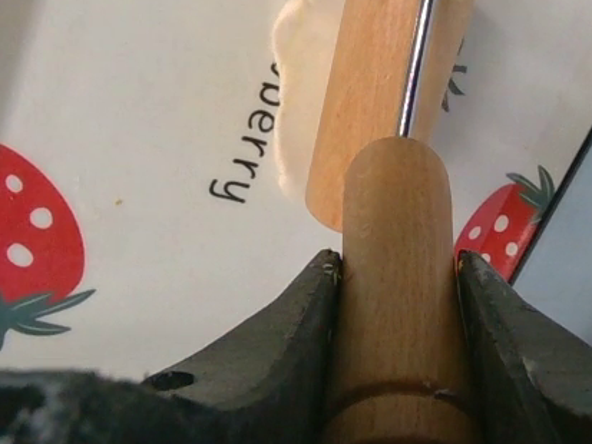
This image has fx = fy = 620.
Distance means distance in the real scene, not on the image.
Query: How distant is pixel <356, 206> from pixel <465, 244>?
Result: ~7.2 inches
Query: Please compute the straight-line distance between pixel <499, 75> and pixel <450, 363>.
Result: ~7.8 inches
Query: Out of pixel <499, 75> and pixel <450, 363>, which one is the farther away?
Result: pixel <499, 75>
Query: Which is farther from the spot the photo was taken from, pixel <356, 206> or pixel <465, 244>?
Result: pixel <465, 244>
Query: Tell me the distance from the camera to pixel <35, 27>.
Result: ~8.1 inches
